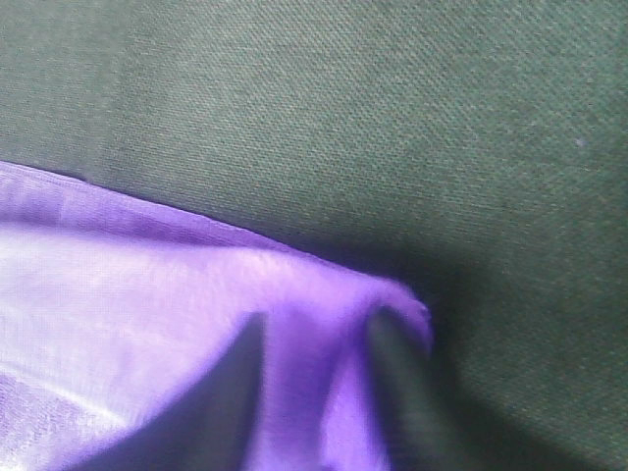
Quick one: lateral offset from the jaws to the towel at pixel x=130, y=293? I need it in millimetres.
left by 57mm
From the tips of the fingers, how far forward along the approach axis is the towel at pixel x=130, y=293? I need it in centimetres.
around 3.6cm
